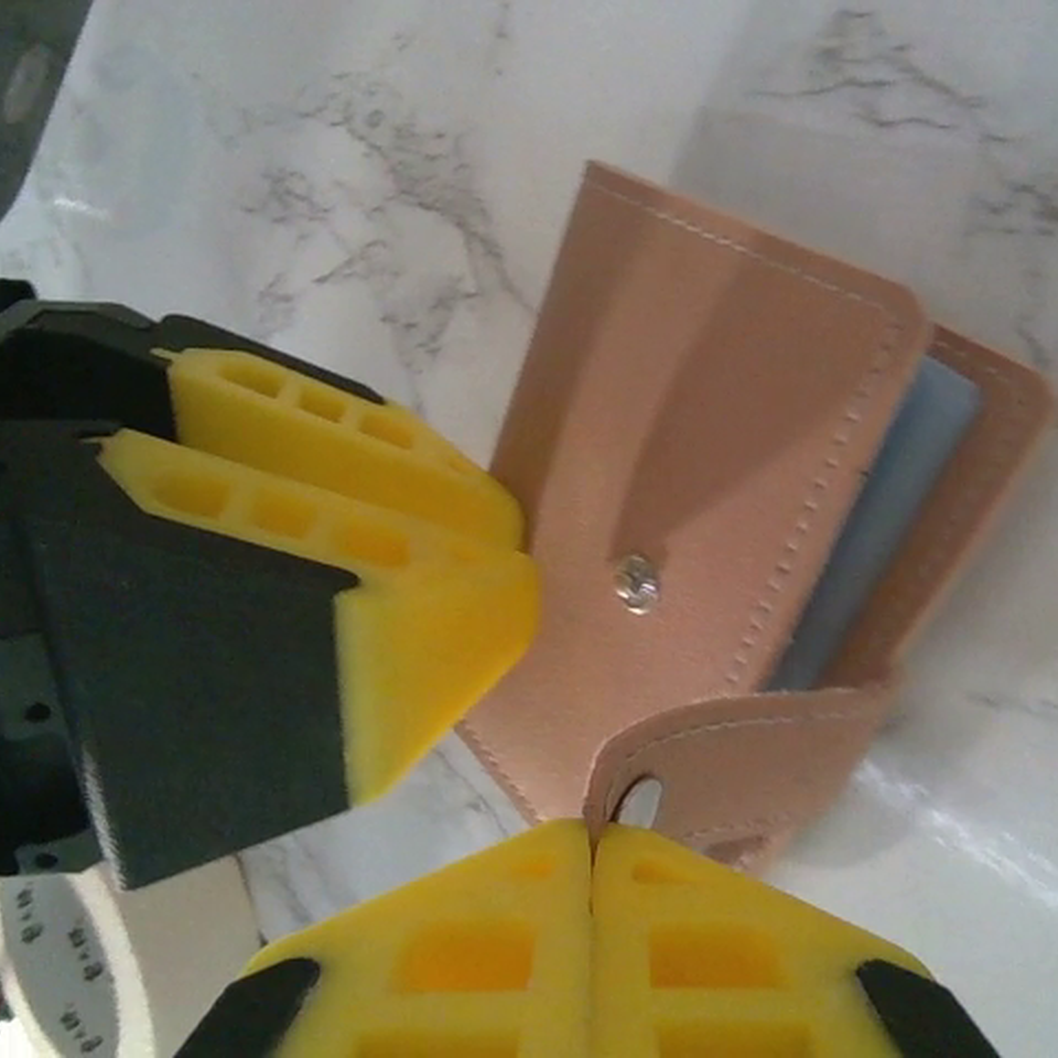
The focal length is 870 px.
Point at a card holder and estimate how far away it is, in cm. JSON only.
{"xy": [715, 380], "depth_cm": 11.5}
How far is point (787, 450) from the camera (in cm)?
10.7
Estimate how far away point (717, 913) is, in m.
0.071
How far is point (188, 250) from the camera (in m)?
0.253
